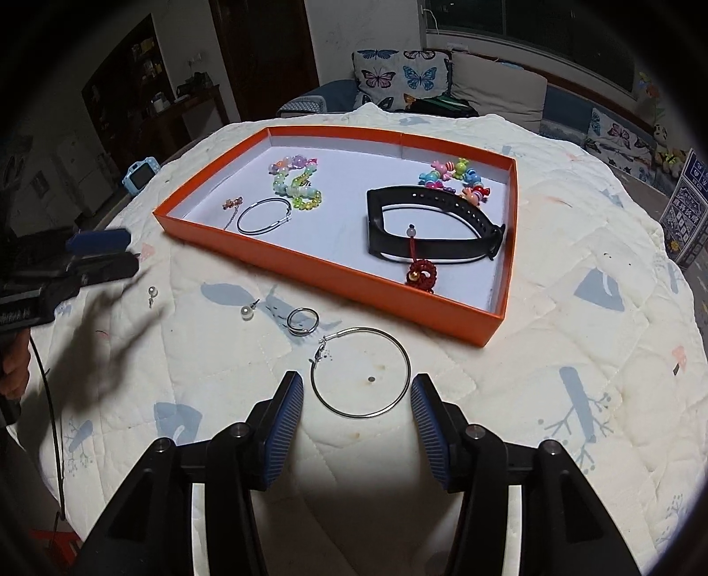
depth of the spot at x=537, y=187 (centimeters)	20.7
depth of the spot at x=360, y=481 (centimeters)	9.9
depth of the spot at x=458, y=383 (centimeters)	12.1
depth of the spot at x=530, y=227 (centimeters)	17.7
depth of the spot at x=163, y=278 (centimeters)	18.7
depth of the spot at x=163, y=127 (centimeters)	139.1
